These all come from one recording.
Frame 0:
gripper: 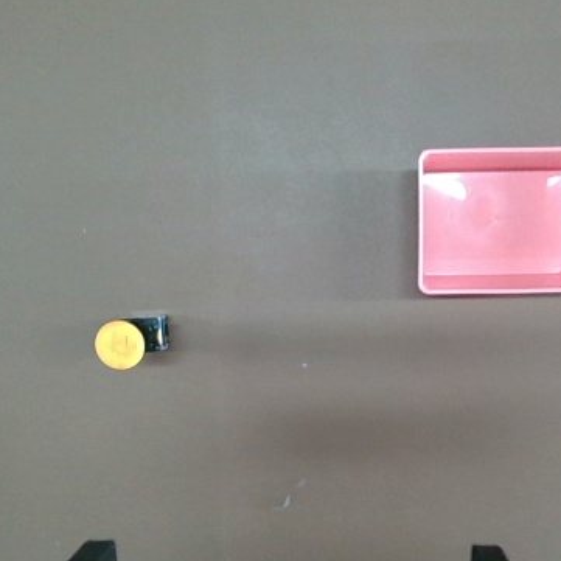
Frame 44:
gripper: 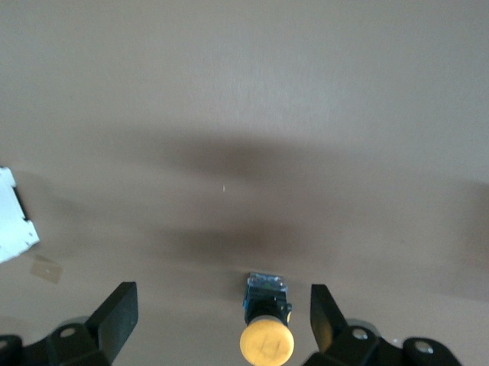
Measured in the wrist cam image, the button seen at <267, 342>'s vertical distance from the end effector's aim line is 6 cm down.
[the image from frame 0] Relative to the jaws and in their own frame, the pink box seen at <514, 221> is 17 cm right, 12 cm up and 38 cm forward.
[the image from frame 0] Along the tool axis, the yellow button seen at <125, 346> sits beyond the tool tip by 31 cm.
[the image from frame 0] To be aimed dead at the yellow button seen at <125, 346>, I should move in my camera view up.
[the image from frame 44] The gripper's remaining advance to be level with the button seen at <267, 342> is 4 cm.
